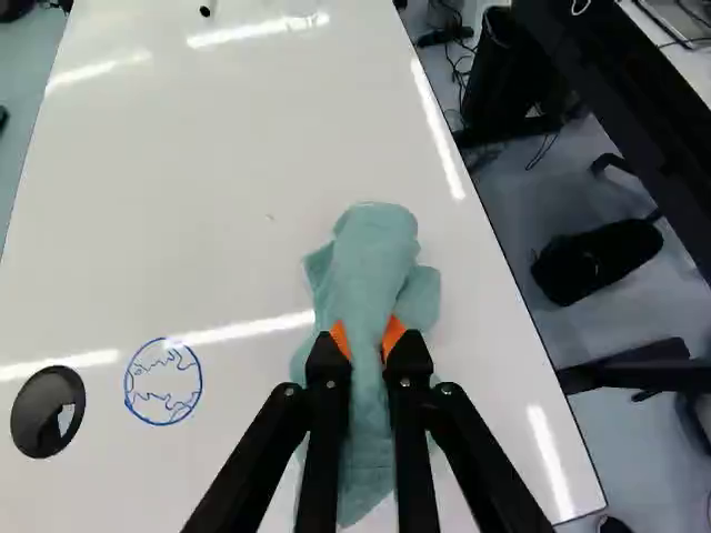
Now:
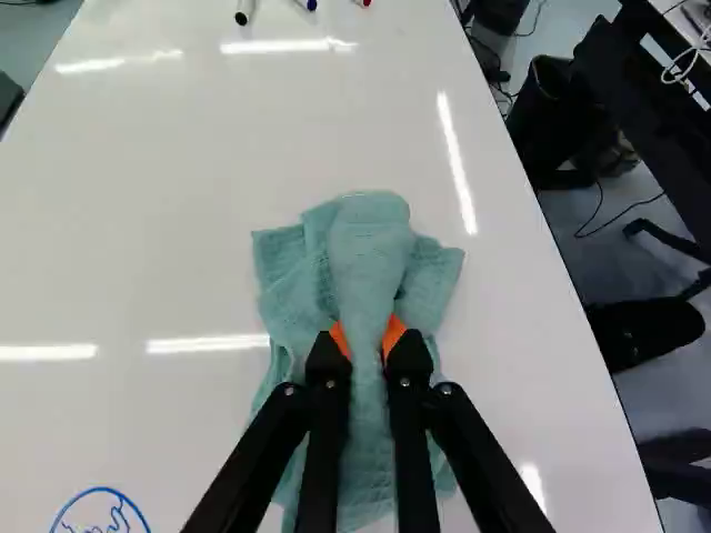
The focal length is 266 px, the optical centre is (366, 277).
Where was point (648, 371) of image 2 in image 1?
[620, 292]
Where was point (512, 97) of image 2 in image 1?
[474, 50]
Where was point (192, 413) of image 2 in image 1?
[214, 287]
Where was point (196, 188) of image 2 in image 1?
[191, 146]
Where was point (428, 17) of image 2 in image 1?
out of view
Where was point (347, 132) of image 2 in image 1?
[299, 91]
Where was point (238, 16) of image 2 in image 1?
[202, 9]
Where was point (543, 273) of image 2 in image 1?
[449, 172]
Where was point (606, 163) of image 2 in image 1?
[570, 105]
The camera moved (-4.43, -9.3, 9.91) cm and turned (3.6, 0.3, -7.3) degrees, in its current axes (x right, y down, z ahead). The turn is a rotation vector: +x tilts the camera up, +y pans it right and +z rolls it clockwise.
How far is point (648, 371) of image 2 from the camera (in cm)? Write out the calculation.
In image 1: (620, 292)
Lens distortion: too large to triangulate
Depth ≈ 96.7 cm
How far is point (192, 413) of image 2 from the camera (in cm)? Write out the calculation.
In image 1: (214, 287)
Lens distortion: small
Without the rotation = (214, 287) rotated by (-3.6, -0.3, 7.3) degrees = (211, 284)
Shift in y = 284 − 413 = -129 px
Pixels from centre = 284 − 277 = 7 px
Depth = (focal length × move down − pixels from centre × move ahead) / shift = (266 × (-9.3) − 7 × 9.91) / (-129) = (-2473.8 − 69.37) / (-129) = -2543.17 / (-129) = 19.7 cm
